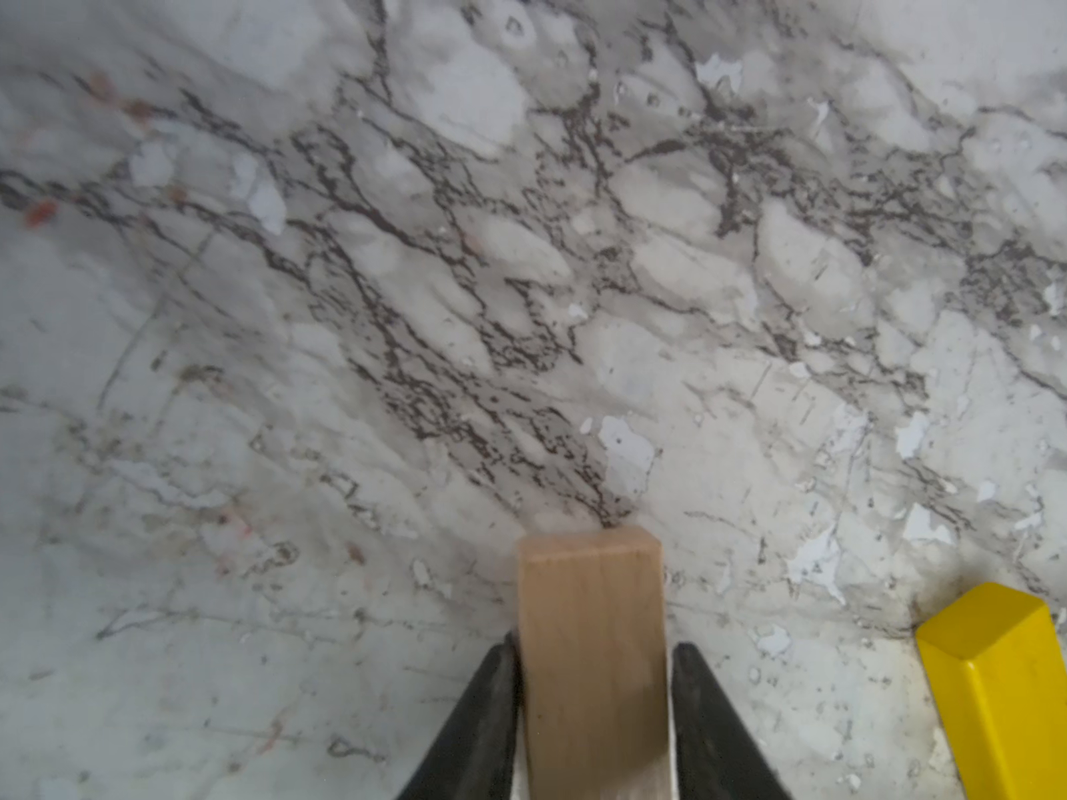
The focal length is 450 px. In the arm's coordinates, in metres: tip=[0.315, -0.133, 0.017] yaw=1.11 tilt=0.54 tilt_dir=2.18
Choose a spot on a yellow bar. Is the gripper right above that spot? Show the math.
Yellow bar: pixel (989, 643)
Going straight down, the gripper lands at: (585, 661)
Offset right in the image ≈ 0.102 m
Offset up in the image ≈ -0.005 m (measured in the arm's xy plane; from this camera angle, the point appears above the landing spot)
Image right, in the arm's axes = (cos(yaw), sin(yaw)) = (cos(1.11), sin(1.11)) = (0.445, 0.896)
Image up, in the arm's axes = (-sin(yaw), cos(yaw)) = (-0.896, 0.445)
Move = offset right · image right + offset up · image up = 0.102 · (0.445, 0.896) + (-0.005) · (-0.896, 0.445) = (0.050, 0.089) m
New position = tip + move = (0.315, -0.133) + (0.050, 0.089) = (0.365, -0.044) m
Distance to move = √(0.050² + 0.089²) = 0.102 m
Lined up (within 0.02 m)? 0.102 ≥ 0.02, so no
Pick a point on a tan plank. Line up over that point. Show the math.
Tan plank: pixel (589, 581)
Going straight down, the gripper lands at: (585, 661)
Offset right in the image ≈ -0.002 m
Offset up in the image ≈ 0.020 m
Image right, in the arm's axes = (cos(yaw), sin(yaw)) = (cos(1.11), sin(1.11)) = (0.445, 0.896)
Image up, in the arm's axes = (-sin(yaw), cos(yaw)) = (-0.896, 0.445)
Move = offset right · image right + offset up · image up = -0.002 · (0.445, 0.896) + 0.020 · (-0.896, 0.445) = (-0.019, 0.007) m
New position = tip + move = (0.315, -0.133) + (-0.019, 0.007) = (0.296, -0.126) m
Distance to move = √((-0.019)² + 0.007²) = 0.02025 m
Lined up before the move (within 0.02 m)? 0.02025 ≥ 0.02, so no
